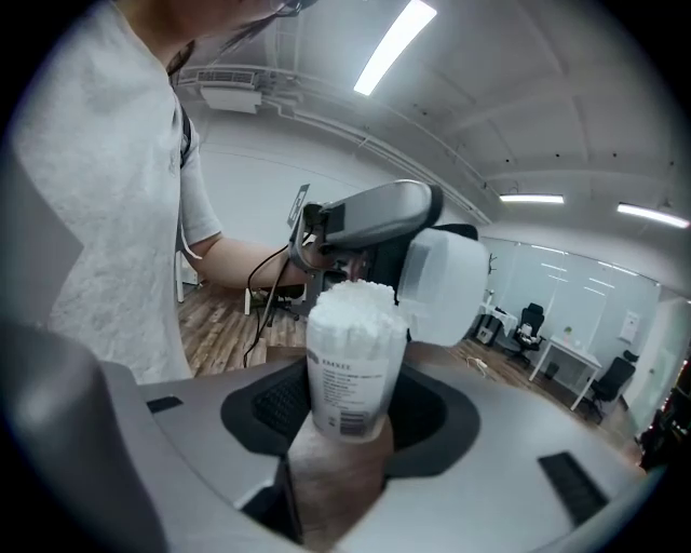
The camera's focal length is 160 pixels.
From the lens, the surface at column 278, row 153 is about 211.5 cm away.
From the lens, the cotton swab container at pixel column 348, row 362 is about 7.3 cm away.
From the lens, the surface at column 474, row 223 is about 358.3 cm away.
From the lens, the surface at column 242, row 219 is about 224.4 cm away.
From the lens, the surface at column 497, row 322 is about 263.8 cm away.
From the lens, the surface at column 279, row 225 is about 243.1 cm away.
